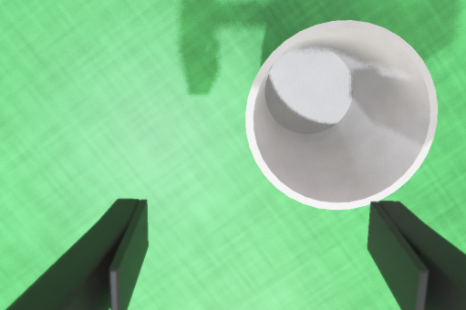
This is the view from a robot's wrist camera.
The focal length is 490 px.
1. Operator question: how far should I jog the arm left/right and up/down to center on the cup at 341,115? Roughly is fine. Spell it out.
right by five centimetres, up by one centimetre
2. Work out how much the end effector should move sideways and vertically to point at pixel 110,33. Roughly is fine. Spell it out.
left by seven centimetres, up by five centimetres
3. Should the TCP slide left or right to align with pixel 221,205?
left
